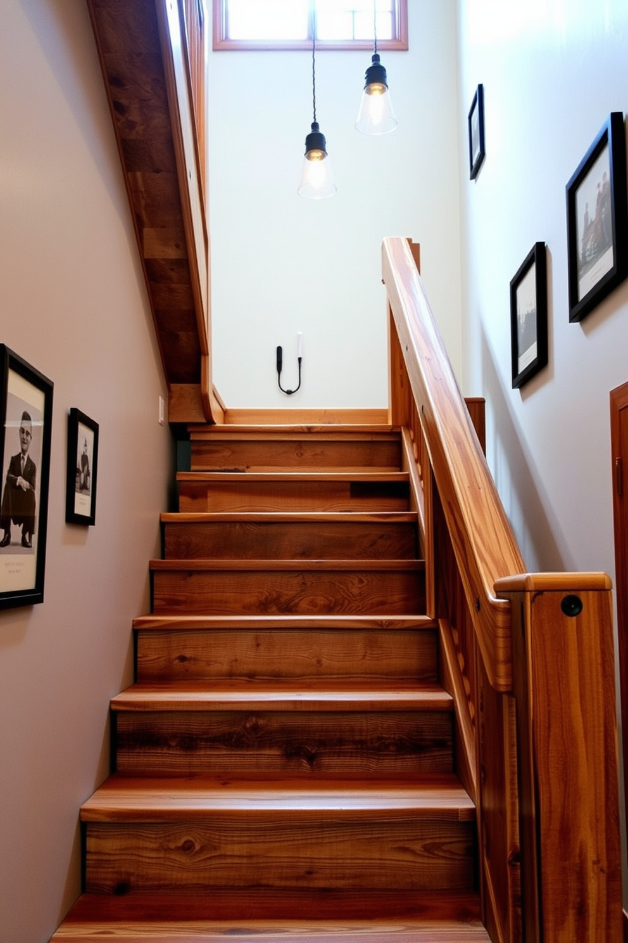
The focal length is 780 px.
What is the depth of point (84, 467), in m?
1.794
